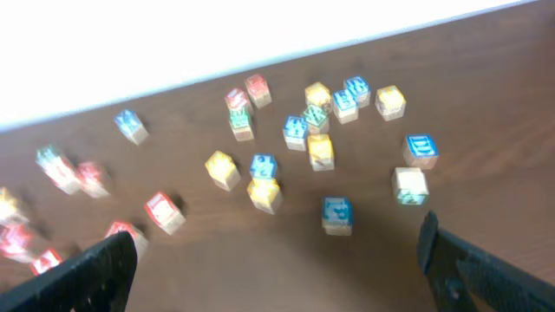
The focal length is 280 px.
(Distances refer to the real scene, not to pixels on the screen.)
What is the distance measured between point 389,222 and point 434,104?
22.3 cm

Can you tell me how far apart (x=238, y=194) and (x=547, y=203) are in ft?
1.244

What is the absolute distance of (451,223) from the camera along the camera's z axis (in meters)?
0.330

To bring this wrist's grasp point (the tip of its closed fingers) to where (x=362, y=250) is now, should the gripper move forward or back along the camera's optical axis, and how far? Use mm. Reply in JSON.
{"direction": "forward", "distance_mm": 234}

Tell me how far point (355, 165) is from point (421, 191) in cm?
9.6

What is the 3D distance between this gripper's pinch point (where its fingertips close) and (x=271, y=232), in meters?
0.274

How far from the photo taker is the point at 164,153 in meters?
0.477

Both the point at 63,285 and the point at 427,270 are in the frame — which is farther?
the point at 427,270

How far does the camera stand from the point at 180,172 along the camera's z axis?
447 millimetres

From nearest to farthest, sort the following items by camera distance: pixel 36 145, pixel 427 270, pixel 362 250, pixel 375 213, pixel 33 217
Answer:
1. pixel 427 270
2. pixel 362 250
3. pixel 375 213
4. pixel 33 217
5. pixel 36 145

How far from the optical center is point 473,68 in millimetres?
478

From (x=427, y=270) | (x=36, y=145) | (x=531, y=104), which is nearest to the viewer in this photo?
(x=427, y=270)

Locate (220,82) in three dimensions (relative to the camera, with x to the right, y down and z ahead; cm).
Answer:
(-11.0, -14.6, 57.0)

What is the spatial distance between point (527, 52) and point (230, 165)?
1.767ft

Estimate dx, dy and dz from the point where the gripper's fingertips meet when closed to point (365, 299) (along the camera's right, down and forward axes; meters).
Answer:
(0.097, 0.120, 0.204)

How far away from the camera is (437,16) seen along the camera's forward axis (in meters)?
0.522

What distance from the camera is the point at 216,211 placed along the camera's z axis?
394mm

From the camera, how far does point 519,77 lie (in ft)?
1.470

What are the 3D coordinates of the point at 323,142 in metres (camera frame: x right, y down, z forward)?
(0.068, -0.017, 0.398)

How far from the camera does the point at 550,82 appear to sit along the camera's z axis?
0.432 metres

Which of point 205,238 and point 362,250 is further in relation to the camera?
point 205,238

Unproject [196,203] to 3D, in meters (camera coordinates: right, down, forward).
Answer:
(-0.113, 0.070, 0.407)

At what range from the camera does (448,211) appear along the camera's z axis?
339 mm

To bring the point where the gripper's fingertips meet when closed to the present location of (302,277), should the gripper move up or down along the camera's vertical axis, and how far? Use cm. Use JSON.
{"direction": "down", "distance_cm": 10.7}

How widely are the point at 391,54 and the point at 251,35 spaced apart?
26.9 cm

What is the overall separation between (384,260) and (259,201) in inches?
6.37

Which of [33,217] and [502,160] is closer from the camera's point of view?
[502,160]
